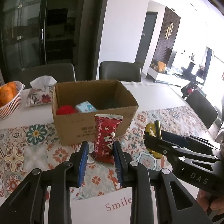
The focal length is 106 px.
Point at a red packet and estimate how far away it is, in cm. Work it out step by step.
Position in the image: (105, 136)
Endpoints: (102, 161), (109, 114)
Apparent span = sqrt((109 - 102)**2 + (161 - 114)**2) = 48 px
True span ~ 5.7 cm
Depth = focal length * true span / apparent span = 106 * 5.7 / 48 = 12.6 cm
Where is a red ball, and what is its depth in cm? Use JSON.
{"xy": [65, 110], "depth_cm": 28.2}
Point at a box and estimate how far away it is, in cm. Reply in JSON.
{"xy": [84, 125], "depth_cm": 27.4}
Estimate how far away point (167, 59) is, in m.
2.31
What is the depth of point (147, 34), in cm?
226.2
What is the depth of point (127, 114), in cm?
29.2
